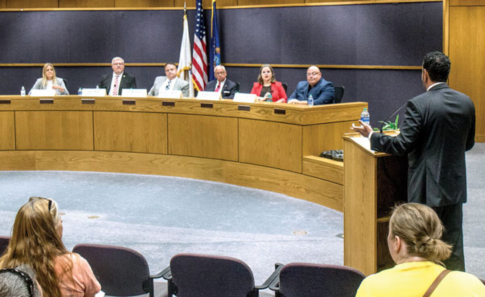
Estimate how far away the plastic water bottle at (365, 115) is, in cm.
518.0
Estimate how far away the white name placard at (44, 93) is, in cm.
831.2
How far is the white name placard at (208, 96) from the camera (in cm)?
764.5
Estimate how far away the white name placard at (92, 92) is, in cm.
830.5
